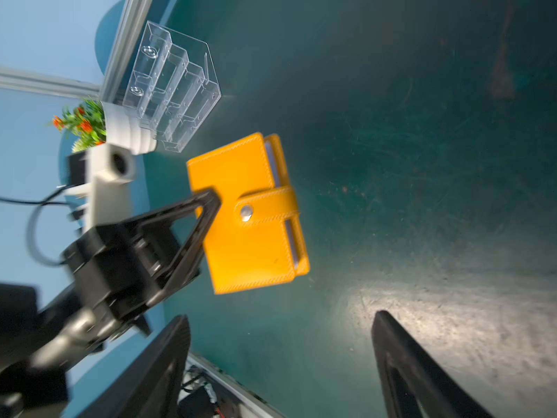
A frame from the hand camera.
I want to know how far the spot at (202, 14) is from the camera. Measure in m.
0.402 m
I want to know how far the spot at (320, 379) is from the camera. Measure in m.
0.309 m
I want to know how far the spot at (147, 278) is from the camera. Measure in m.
0.179 m
